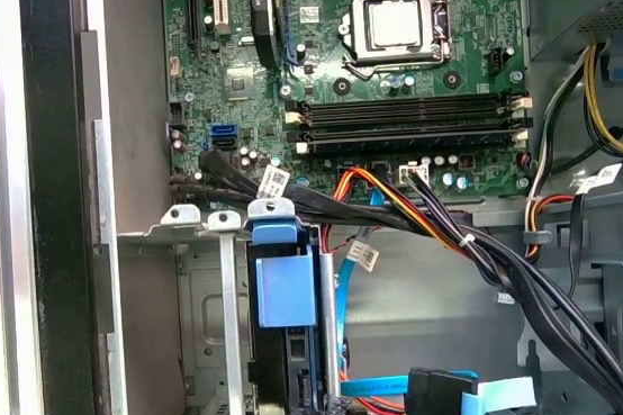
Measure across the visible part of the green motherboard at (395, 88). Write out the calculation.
True size: about 24.4 cm
Edges: (168, 88), (524, 88)
Size in pixels = 524 - 168 = 356 px
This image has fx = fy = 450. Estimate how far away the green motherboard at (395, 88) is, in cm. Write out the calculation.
Depth = focal length * true size / size in pixels = 450 * 24.4 / 356 = 30.8 cm
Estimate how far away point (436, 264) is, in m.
0.322
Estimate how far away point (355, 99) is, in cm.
30.4
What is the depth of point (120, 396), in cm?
15.8
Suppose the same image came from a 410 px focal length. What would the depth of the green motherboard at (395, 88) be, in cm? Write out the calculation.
Depth = focal length * true size / size in pixels = 410 * 24.4 / 356 = 28.1 cm
